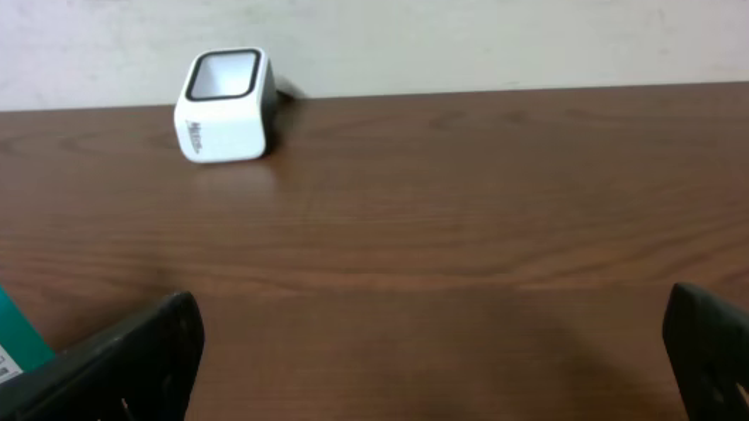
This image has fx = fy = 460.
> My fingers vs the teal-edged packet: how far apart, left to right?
Left by 204 millimetres.
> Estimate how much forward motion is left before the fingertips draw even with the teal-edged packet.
93 millimetres.
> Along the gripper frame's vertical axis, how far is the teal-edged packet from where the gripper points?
Down by 105 millimetres.
